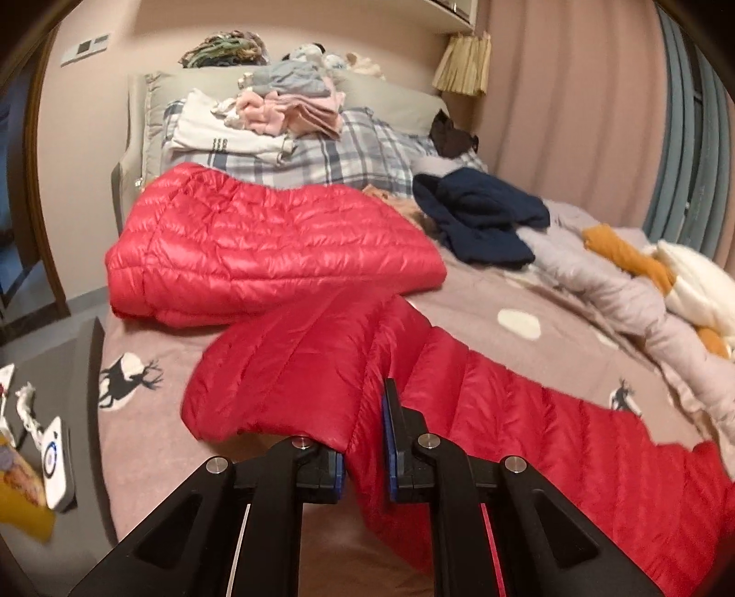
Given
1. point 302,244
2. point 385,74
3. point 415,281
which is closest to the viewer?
point 302,244

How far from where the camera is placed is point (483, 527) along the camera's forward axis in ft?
0.15

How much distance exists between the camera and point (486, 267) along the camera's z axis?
480mm

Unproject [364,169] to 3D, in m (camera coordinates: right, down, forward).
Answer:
(-0.004, -0.385, 0.686)

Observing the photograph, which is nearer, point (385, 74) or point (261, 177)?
point (261, 177)

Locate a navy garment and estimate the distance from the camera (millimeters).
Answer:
(478, 216), 542 millimeters

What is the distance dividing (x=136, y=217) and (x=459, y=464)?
331 millimetres

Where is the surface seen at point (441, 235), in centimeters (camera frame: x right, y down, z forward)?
(14.7, -15.4, 52.4)

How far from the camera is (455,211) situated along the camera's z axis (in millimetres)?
562

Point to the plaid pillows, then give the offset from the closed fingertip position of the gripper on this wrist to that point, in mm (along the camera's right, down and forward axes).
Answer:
(331,161), offset (-85, -416, 500)

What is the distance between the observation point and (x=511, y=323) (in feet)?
1.17

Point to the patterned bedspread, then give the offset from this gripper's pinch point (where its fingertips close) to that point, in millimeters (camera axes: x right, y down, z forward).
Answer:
(152,464), offset (-154, 73, 8)

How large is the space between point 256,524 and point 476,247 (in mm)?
521

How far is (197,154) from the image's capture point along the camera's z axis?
0.48 meters

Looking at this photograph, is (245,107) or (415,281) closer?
(415,281)

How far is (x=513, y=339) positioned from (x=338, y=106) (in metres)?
0.73

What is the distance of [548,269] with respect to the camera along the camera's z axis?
49.4 centimetres

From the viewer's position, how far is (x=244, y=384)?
0.391ft

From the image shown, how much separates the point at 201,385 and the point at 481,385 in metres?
0.16

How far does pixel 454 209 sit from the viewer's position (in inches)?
22.14

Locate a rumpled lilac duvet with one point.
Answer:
[611, 285]
